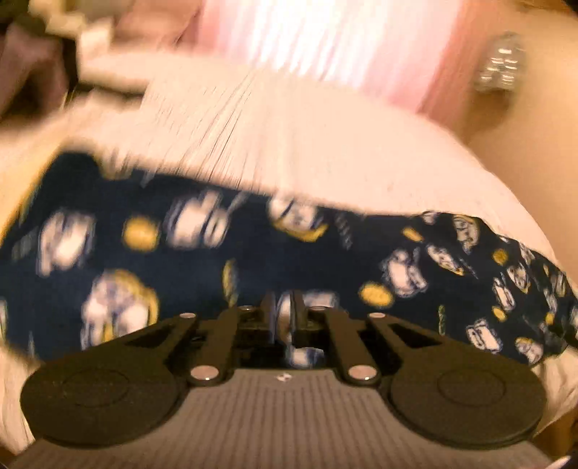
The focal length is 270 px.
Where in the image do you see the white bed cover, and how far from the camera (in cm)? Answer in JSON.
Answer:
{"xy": [289, 144], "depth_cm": 49.2}

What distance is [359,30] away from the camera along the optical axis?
145.1cm

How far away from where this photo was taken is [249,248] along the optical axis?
0.207 meters

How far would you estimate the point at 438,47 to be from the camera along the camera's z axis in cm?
145.7

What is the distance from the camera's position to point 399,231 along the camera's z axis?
28.1 cm

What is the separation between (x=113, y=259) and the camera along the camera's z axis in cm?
15.9

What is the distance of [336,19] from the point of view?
1.405 m

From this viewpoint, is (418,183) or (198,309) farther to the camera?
(418,183)

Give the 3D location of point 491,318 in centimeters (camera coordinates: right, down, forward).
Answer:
(22.7, 9.6, 21.7)

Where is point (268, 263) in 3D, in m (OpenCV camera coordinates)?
(-0.012, 0.024, 0.201)

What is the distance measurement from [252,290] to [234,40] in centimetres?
192.7

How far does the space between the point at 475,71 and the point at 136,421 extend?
100.35 inches

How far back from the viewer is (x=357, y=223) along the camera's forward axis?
267 mm

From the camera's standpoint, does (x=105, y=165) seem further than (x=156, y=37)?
No

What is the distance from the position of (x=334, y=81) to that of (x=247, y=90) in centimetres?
130.2

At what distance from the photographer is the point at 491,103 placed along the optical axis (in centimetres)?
163.7

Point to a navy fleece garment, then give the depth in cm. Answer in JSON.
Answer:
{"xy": [289, 252], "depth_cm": 21.3}

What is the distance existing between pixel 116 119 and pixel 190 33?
158.5 cm

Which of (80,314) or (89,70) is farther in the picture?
(89,70)
